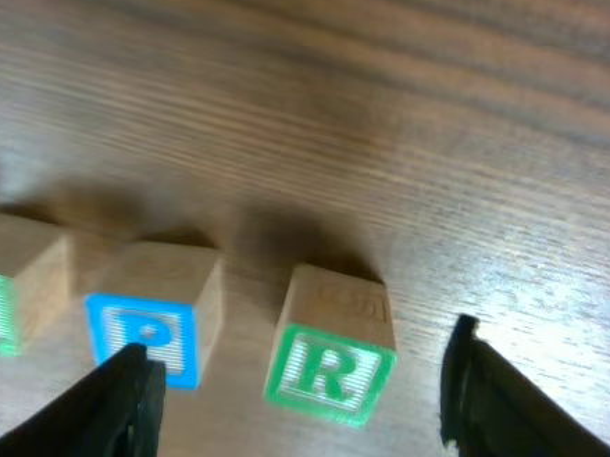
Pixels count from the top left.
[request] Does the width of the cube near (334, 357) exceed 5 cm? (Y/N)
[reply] N.
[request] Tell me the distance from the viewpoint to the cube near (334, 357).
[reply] 11.8 cm.
